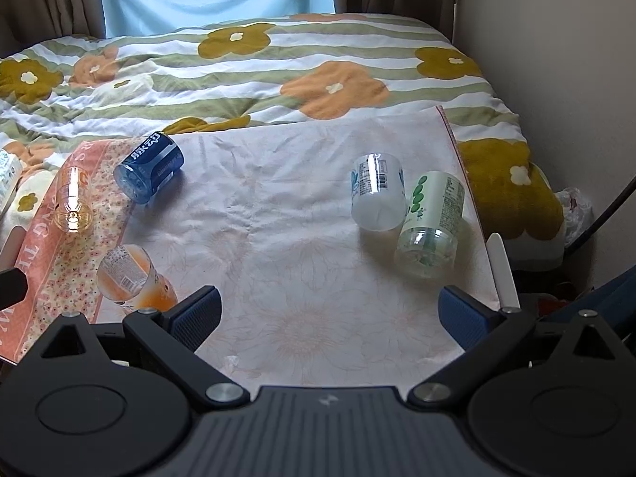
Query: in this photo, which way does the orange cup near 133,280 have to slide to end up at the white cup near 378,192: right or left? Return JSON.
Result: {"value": "right"}
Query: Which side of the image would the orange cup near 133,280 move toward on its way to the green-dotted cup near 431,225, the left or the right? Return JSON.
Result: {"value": "right"}
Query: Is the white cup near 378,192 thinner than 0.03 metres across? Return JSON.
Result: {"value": false}
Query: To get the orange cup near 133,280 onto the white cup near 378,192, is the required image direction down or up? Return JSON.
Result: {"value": "up"}
